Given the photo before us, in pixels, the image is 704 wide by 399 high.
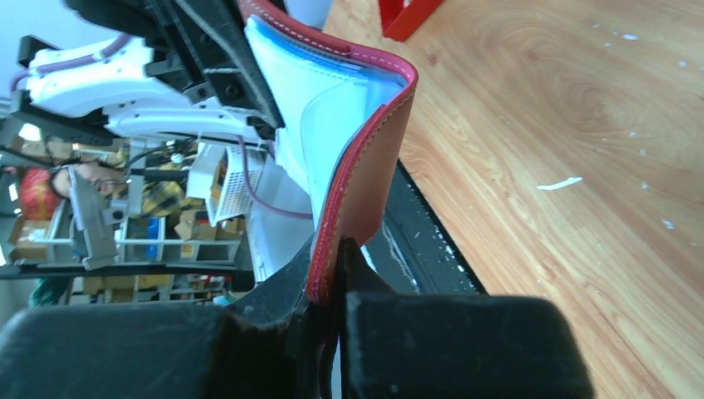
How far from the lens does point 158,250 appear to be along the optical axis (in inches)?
159.03

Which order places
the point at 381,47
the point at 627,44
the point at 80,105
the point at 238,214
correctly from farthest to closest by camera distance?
1. the point at 238,214
2. the point at 381,47
3. the point at 80,105
4. the point at 627,44

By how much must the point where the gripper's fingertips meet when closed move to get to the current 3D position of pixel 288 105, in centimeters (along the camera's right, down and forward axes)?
(-1.8, -5.5, -0.4)

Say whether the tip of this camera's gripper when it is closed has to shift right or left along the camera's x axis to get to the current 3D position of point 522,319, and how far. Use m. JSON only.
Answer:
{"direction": "right", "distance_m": 0.022}

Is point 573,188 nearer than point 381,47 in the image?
Yes

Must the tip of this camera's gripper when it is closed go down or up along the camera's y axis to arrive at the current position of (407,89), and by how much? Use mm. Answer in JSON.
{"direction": "up", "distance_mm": 51}

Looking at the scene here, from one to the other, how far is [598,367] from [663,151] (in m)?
0.147

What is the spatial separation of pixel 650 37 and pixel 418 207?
0.243m

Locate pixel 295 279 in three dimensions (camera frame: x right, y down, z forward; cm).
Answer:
(-1.4, 2.2, 9.3)

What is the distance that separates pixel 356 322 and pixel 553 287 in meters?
0.288

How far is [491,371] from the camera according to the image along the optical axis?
0.030 meters

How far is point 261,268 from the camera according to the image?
0.912 meters

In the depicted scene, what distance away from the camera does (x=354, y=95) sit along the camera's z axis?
119mm

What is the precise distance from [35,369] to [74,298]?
4.976 m

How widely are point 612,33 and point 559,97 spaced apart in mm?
51

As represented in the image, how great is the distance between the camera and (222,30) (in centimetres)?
16.5

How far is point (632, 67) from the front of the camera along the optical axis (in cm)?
23.3

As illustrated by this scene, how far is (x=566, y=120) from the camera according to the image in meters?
0.269

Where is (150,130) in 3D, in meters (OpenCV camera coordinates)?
(-0.273, -0.093, 0.489)

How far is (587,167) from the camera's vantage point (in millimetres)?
253

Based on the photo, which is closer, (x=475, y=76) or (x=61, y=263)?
(x=475, y=76)

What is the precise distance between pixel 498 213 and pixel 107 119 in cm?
47.6

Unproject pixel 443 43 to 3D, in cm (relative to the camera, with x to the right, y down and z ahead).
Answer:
(10.5, -17.0, 39.2)

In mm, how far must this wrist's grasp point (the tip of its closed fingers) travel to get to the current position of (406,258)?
283

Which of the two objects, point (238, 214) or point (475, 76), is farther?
point (238, 214)

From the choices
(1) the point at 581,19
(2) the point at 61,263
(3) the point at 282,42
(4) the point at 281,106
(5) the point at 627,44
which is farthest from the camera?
(2) the point at 61,263

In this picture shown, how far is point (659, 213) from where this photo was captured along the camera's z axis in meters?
0.216
